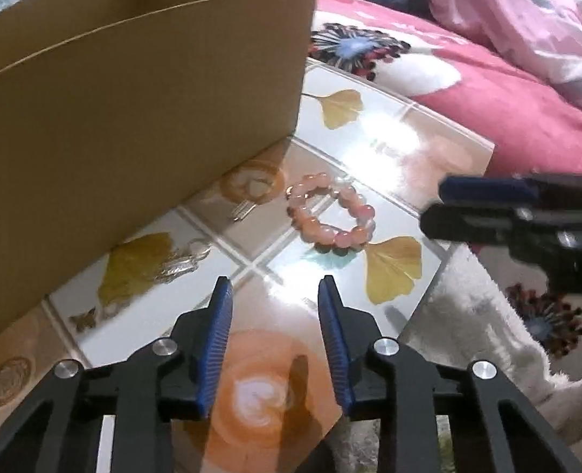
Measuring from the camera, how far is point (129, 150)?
0.129 meters

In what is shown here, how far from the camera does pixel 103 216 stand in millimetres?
141

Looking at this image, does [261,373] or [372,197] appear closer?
[261,373]

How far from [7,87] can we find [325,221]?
0.170 metres

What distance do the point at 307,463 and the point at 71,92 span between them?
0.171m

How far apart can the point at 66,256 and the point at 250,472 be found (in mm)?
129

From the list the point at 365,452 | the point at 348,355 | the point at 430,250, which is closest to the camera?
the point at 348,355

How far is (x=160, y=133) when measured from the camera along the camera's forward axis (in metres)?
0.139

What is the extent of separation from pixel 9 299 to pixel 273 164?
0.598 feet

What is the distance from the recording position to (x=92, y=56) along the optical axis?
86mm

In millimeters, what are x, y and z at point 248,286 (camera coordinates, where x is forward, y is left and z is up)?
(162, 21, -25)

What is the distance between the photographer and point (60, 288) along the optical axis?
0.142 metres

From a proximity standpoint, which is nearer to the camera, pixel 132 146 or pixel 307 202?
pixel 132 146

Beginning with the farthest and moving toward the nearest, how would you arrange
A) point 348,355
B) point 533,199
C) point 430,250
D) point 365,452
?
point 430,250, point 533,199, point 365,452, point 348,355

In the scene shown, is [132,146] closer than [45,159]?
No

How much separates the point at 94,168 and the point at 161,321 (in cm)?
7.6

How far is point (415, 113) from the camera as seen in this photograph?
0.249 metres

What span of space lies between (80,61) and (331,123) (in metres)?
0.194

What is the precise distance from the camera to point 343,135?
23.8 cm

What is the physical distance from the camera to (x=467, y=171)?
0.714ft

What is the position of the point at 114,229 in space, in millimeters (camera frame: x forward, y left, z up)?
(154, 91, 2)

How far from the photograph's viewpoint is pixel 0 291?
10.8 cm

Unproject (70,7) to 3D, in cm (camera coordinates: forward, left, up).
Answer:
(19.6, 20.2, 20.4)
